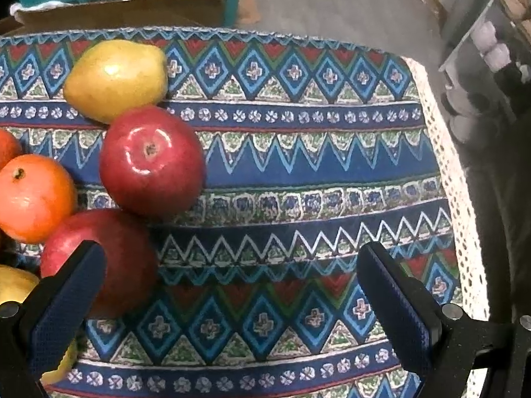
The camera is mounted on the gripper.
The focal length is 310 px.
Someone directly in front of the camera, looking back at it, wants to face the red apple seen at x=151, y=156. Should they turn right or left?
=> right
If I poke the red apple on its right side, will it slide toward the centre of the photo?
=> no
